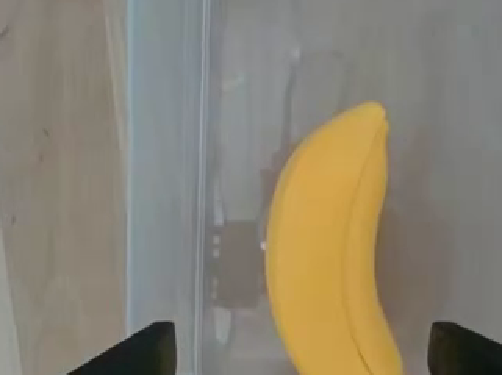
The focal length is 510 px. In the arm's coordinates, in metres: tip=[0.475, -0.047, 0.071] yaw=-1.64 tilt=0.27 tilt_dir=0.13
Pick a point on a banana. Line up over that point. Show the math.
Banana: pixel (335, 332)
Where the gripper would land: (304, 322)
Offset right in the image ~ 0.009 m
Offset up in the image ~ -0.002 m
Image right, in the arm's axes = (cos(yaw), sin(yaw)) = (cos(-1.64), sin(-1.64)) = (-0.069, -0.998)
Image up, in the arm's axes = (-sin(yaw), cos(yaw)) = (0.998, -0.069)
Move = offset right * image right + offset up * image up = 0.009 * (-0.069, -0.998) + (-0.002) * (0.998, -0.069) = (-0.003, -0.009) m
Goal = tip + move = (0.475, -0.047) + (-0.003, -0.009) = (0.472, -0.056) m
Distance to move = sqrt((-0.003)**2 + (-0.009)**2) = 0.009 m
Lined up to begin with (within 0.02 m)? 0.009 < 0.02, so yes
